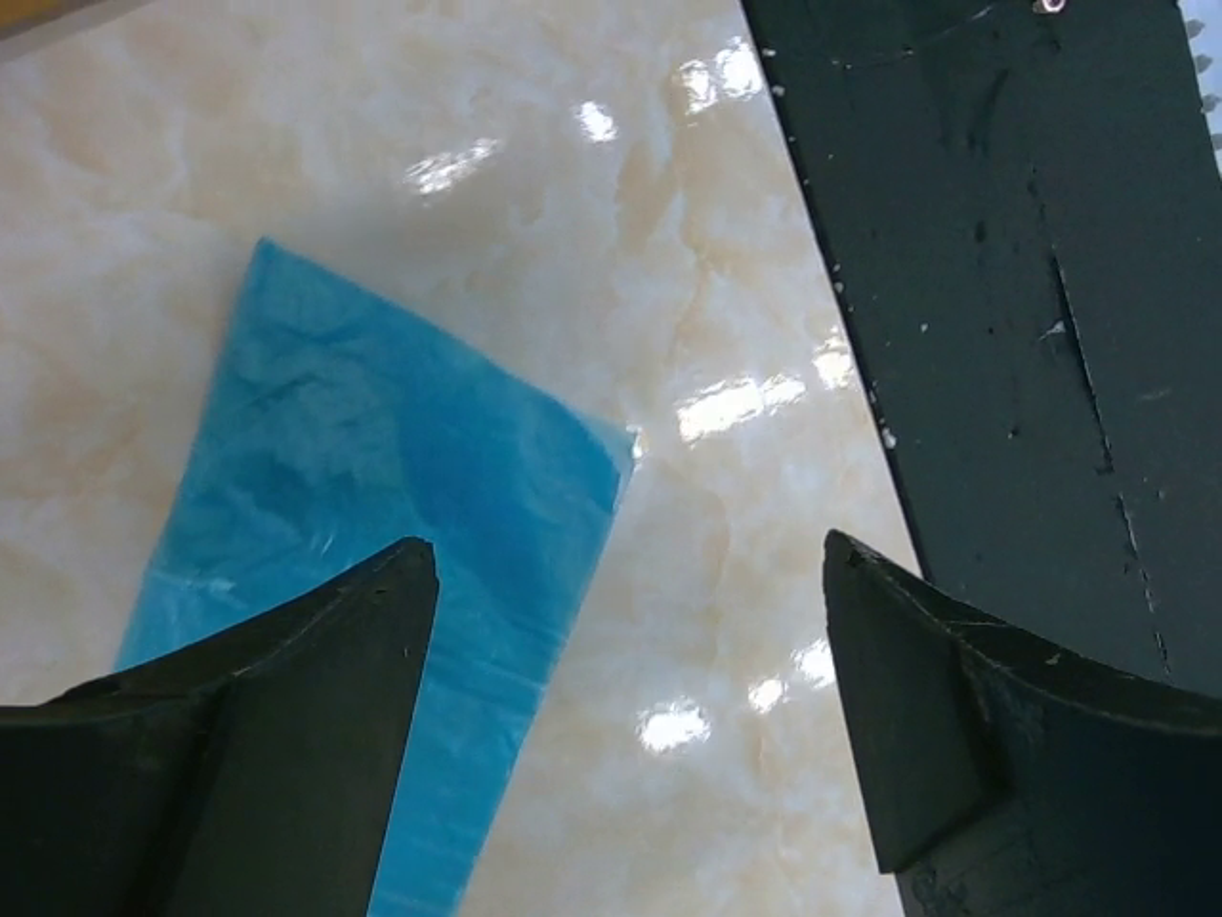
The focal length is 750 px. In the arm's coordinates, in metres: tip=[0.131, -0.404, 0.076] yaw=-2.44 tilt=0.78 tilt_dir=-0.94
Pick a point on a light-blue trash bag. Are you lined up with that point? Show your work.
Light-blue trash bag: at (358, 430)
Going straight down, the gripper lands at: (613, 505)
Error right in the picture ~ -0.070 m
Error up in the picture ~ 0.023 m
Picture right, in the arm's axes = (cos(yaw), sin(yaw)) = (cos(-2.44), sin(-2.44)) = (-0.764, -0.645)
Picture up, in the arm's axes = (-sin(yaw), cos(yaw)) = (0.645, -0.764)
Move = error right * picture right + error up * picture up = -0.070 * (-0.764, -0.645) + 0.023 * (0.645, -0.764) = (0.068, 0.028) m
Goal = tip + move = (0.131, -0.404) + (0.068, 0.028) = (0.199, -0.376) m
Distance to move = sqrt(0.068**2 + 0.028**2) = 0.074 m
Lined up (within 0.02 m)? 0.074 >= 0.02, so no
